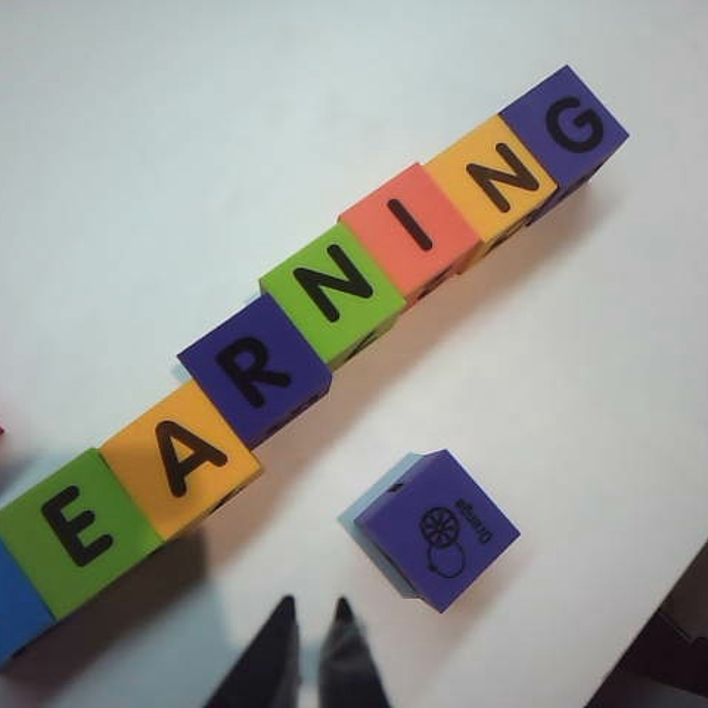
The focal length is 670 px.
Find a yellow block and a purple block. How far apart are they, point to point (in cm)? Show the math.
Yellow block: pixel (179, 457), depth ≈ 28.9 cm
Purple block: pixel (437, 527), depth ≈ 29.7 cm
Offset across the image ≈ 11.6 cm
Depth offset = 29.7 - 28.9 = 0.8 cm
Distance = sqrt(offset across the image^2 + depth offset^2) = sqrt(11.6^2 + 0.8^2) = 11.6 cm
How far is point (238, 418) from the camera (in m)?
0.295
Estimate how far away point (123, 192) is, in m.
0.362
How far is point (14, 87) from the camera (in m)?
0.366
